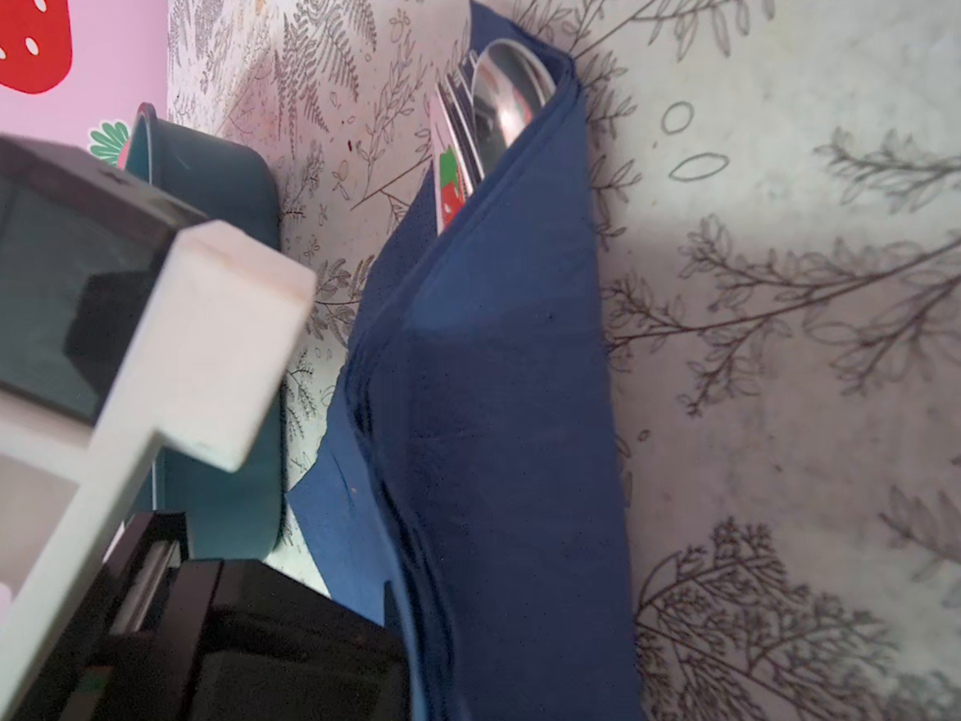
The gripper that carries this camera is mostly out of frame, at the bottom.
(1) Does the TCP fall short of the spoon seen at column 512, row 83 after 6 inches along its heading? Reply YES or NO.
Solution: NO
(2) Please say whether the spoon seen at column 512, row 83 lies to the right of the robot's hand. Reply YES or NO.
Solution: YES
